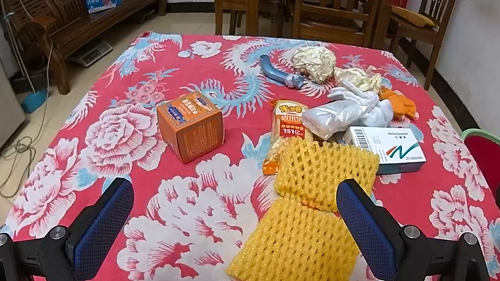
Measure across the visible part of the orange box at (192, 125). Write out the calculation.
True size: about 6.0 cm
Opposite edges: (178, 97), (205, 152)
Apparent size = sqrt((205 - 178)^2 + (152 - 97)^2) = 61 px
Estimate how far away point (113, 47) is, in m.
1.851
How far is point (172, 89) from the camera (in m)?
0.328
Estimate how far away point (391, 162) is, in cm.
19.7
